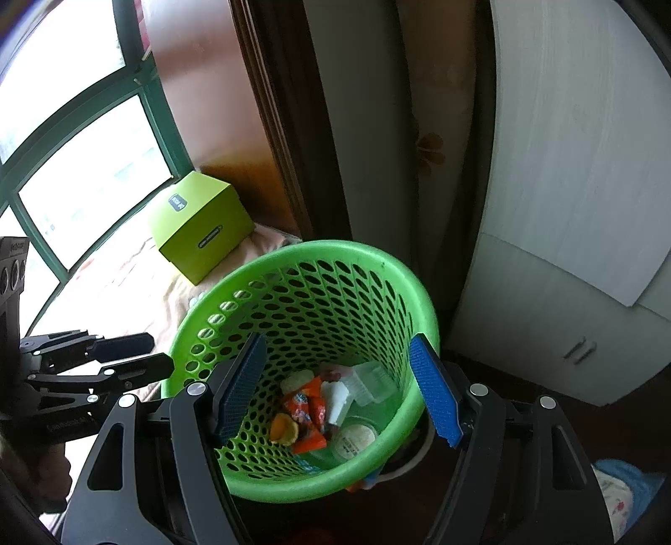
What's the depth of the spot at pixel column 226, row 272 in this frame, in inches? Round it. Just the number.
14
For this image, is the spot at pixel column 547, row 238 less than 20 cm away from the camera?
no
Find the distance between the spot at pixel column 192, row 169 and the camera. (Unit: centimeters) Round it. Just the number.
81
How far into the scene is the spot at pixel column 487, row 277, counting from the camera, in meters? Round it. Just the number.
0.48
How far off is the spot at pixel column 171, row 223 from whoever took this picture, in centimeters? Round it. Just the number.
32
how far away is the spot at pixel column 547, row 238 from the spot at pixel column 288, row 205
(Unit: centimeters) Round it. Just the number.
41
